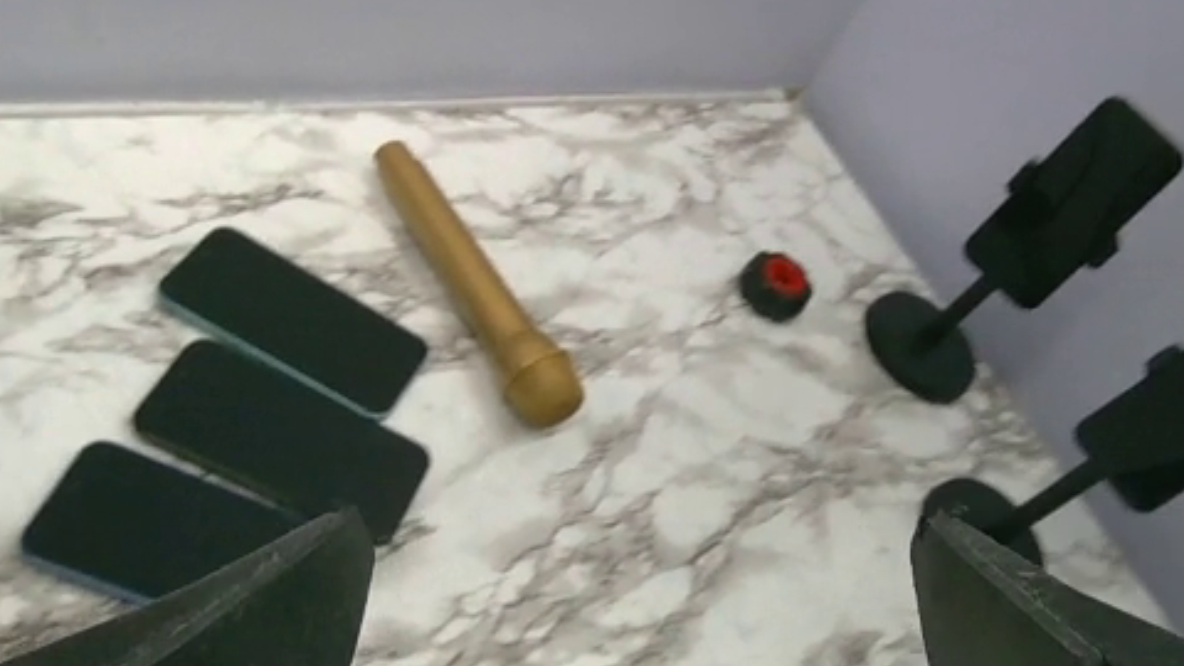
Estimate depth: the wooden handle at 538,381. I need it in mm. It's about 587 mm away.
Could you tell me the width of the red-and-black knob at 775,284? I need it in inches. Around 2.2 in across.
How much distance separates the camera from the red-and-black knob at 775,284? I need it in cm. Roughly 76.5 cm.
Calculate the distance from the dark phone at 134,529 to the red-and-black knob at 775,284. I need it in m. My estimate is 0.480 m.
